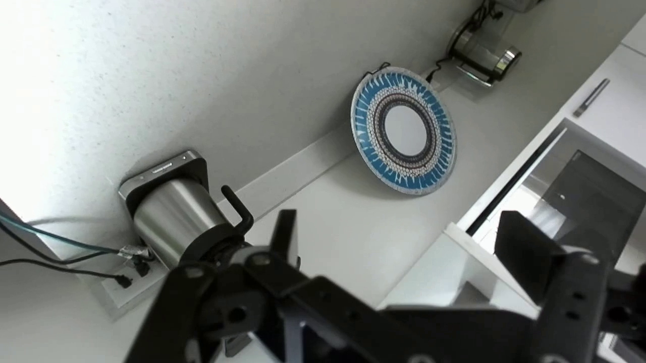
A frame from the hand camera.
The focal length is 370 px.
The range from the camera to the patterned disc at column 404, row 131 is 117.6 cm.
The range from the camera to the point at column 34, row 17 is 43.1 cm.
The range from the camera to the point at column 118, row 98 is 57.5 cm.
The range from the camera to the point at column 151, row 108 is 63.1 cm.
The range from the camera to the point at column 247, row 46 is 70.2 cm.
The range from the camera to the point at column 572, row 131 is 87.2 cm.
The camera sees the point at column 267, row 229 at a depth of 99.6 cm.
